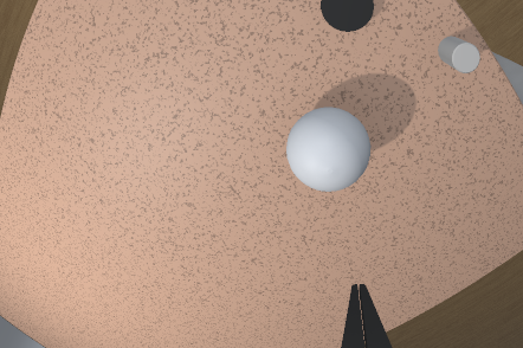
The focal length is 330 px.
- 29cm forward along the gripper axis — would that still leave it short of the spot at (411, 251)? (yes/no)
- No.
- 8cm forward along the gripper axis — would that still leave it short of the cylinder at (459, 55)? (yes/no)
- Yes.
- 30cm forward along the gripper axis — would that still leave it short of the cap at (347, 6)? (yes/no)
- No.
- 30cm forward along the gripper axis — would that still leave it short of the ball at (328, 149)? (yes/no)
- No.
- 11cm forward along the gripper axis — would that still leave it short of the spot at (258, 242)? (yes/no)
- Yes.
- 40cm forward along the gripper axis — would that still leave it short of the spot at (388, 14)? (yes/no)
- No.
